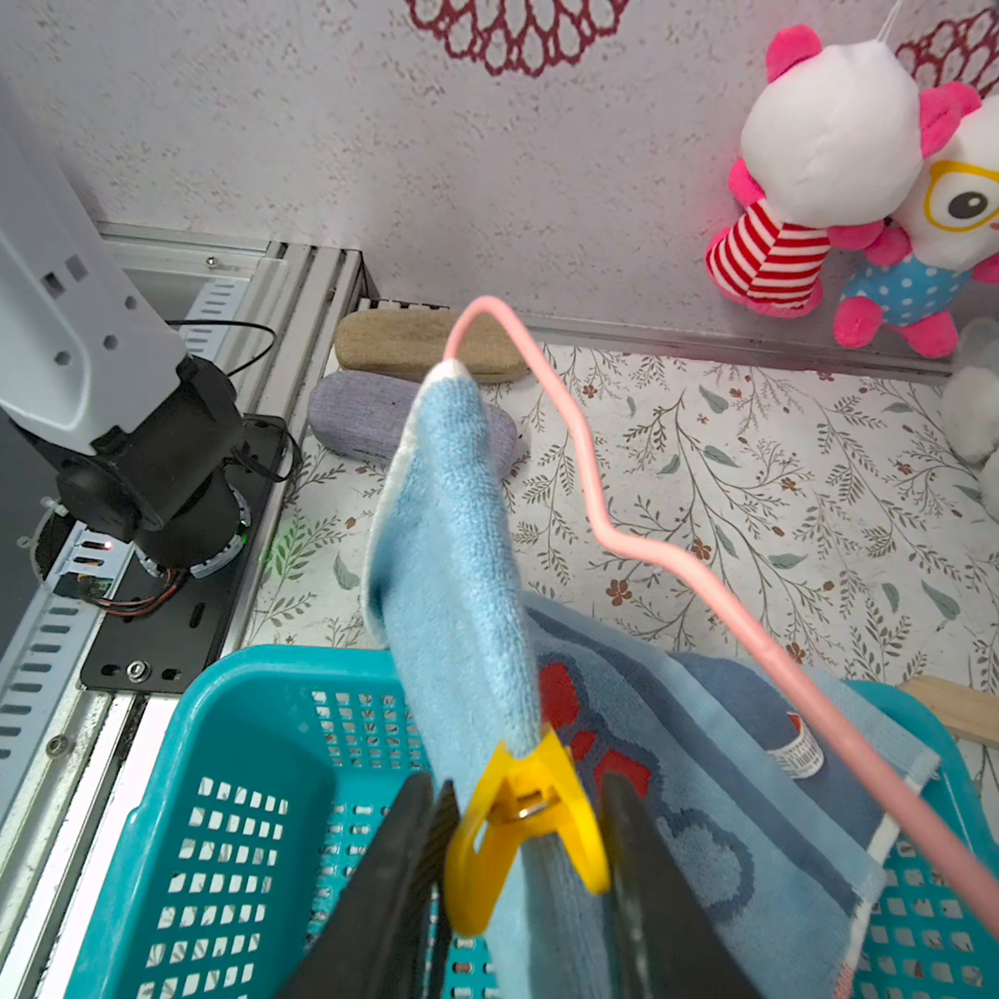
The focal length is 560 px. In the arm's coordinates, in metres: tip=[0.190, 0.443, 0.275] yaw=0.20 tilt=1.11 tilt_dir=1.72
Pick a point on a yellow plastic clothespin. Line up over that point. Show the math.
Yellow plastic clothespin: pixel (548, 809)
Where the gripper would land: (520, 807)
Offset right in the picture ≈ 0.004 m
Offset up in the picture ≈ -0.001 m
Picture right, in the arm's axes = (cos(yaw), sin(yaw)) = (cos(0.20), sin(0.20)) = (0.980, 0.199)
Picture up, in the arm's axes = (-sin(yaw), cos(yaw)) = (-0.199, 0.980)
Move = offset right × picture right + offset up × picture up = 0.004 × (0.980, 0.199) + (-0.001) × (-0.199, 0.980) = (0.004, 0.000) m
New position = tip + move = (0.190, 0.443) + (0.004, 0.000) = (0.194, 0.443) m
Length of the move = √(0.004² + 0.000²) = 0.004 m
Lined up to begin with (within 0.02 m)? 0.004 < 0.02, so yes
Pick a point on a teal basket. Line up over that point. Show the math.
Teal basket: pixel (292, 747)
Where the gripper would land: (520, 807)
Offset right in the picture ≈ -0.095 m
Offset up in the picture ≈ 0.055 m
Picture right, in the arm's axes = (cos(yaw), sin(yaw)) = (cos(0.20), sin(0.20)) = (0.980, 0.199)
Picture up, in the arm's axes = (-sin(yaw), cos(yaw)) = (-0.199, 0.980)
Move = offset right × picture right + offset up × picture up = -0.095 × (0.980, 0.199) + 0.055 × (-0.199, 0.980) = (-0.104, 0.035) m
New position = tip + move = (0.190, 0.443) + (-0.104, 0.035) = (0.086, 0.478) m
Length of the move = √((-0.104)² + 0.035²) = 0.110 m
Lined up to begin with (within 0.02 m)? 0.110 ≥ 0.02, so no
